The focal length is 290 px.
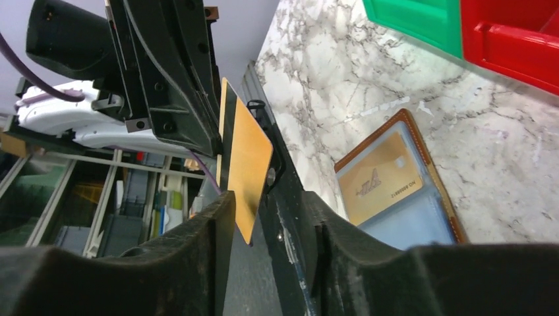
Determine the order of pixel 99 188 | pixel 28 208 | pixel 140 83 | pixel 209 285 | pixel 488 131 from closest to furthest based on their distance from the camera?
pixel 209 285 < pixel 488 131 < pixel 140 83 < pixel 28 208 < pixel 99 188

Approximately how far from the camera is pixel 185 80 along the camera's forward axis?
18.2cm

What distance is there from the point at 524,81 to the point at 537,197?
0.213 feet

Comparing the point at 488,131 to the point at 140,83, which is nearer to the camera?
the point at 488,131

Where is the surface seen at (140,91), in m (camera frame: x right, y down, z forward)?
(-0.109, -0.053, 0.219)

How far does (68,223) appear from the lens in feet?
6.755

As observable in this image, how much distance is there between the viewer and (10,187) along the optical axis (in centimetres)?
209.7

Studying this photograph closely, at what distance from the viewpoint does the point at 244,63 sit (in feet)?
2.348

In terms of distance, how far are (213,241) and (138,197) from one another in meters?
2.588

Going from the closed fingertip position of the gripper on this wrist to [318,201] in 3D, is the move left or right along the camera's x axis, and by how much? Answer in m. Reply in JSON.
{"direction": "right", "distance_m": 0.022}

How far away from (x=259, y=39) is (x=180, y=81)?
1.822 ft

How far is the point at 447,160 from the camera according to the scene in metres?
0.209

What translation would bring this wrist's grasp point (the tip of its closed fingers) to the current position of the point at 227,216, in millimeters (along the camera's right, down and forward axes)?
(-15, 5, -33)

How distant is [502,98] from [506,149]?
34mm

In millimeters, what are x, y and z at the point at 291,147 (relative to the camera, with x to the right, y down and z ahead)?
(14, -20, 438)

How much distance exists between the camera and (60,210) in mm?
2113

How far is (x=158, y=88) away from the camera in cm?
20.9

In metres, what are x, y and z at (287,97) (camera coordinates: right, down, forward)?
(0.010, -0.106, 0.483)

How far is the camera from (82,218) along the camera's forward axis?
212.5 cm

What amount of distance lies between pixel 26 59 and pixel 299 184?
63.4cm

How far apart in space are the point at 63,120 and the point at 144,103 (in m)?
0.287

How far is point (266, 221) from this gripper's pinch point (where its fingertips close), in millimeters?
325

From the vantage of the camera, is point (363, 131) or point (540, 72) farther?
point (363, 131)

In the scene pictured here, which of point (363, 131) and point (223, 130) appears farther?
point (363, 131)

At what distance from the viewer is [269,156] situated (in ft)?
0.386

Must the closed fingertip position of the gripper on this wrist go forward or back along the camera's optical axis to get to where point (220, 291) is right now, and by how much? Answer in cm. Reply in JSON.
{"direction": "back", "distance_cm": 4.7}

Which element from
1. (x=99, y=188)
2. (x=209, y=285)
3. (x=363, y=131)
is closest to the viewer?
(x=209, y=285)
